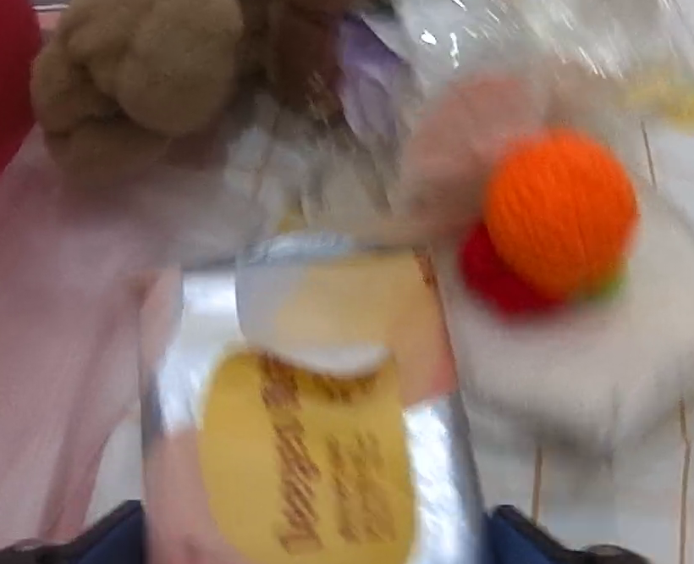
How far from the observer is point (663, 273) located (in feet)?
0.599

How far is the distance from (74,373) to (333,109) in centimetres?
11.4

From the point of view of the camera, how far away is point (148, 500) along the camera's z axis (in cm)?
11.2

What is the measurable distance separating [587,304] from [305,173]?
10.1 cm

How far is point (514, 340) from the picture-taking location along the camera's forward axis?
0.171 m

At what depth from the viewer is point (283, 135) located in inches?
8.81

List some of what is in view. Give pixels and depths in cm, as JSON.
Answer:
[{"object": "orange knitted ball", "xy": [559, 205], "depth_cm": 15.1}, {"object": "brown knotted plush", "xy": [145, 57], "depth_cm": 15.1}, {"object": "white folded cloth", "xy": [610, 370], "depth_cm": 15.5}, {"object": "foil-wrapped pack", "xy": [305, 438], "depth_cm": 11.7}]

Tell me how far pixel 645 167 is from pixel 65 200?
8.54 inches

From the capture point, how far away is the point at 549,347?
166mm

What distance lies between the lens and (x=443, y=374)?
13.0cm

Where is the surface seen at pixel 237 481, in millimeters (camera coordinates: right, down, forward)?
(-20, 37, 112)

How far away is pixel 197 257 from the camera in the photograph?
191 millimetres

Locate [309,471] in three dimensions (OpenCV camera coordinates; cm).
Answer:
(-0.7, 3.5, 11.3)

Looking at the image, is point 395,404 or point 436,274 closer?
point 395,404

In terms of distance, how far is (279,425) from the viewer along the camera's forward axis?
0.117 metres

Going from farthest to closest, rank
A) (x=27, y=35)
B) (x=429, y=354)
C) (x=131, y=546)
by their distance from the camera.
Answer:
(x=27, y=35), (x=429, y=354), (x=131, y=546)

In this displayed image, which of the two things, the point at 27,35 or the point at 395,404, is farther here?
the point at 27,35

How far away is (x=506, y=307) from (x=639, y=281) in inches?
1.86
